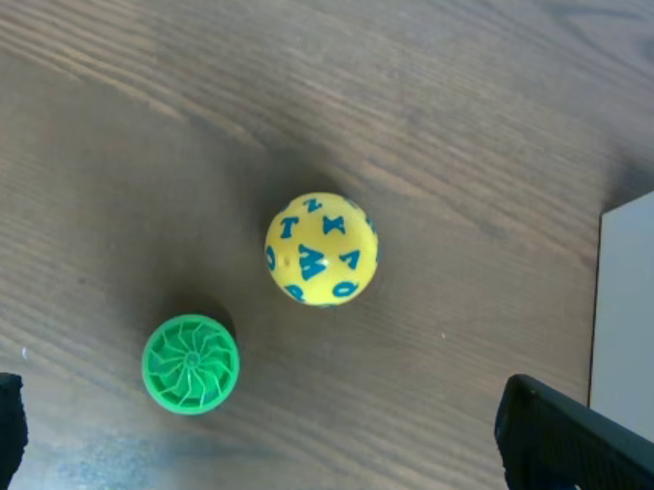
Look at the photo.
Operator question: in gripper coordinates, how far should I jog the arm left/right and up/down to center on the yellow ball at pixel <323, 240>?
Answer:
right by 3.6 cm and down by 4.8 cm
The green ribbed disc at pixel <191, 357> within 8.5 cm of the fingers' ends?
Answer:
no
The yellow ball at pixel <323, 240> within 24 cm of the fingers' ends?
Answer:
yes
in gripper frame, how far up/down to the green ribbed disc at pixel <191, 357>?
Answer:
down by 10.5 cm
